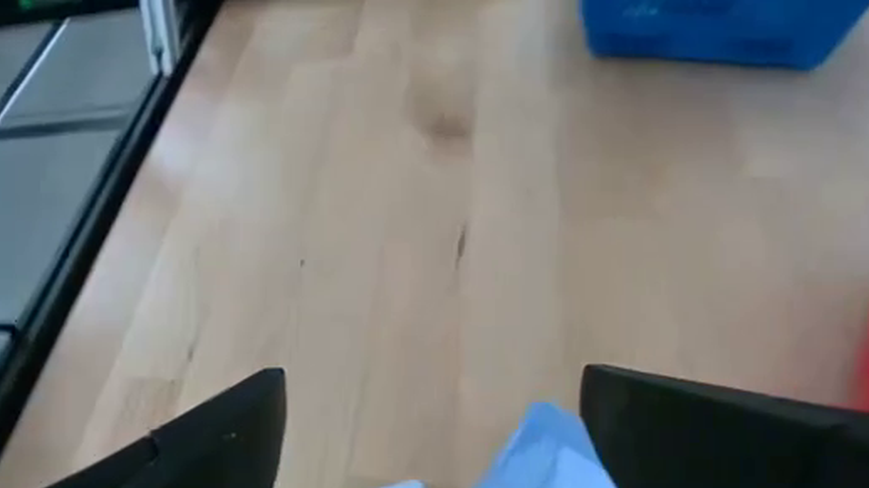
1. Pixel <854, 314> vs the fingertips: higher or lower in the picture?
Higher
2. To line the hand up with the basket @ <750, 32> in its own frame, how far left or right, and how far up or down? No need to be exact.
Right by 19 centimetres, up by 9 centimetres
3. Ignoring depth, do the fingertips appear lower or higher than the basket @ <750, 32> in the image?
Lower
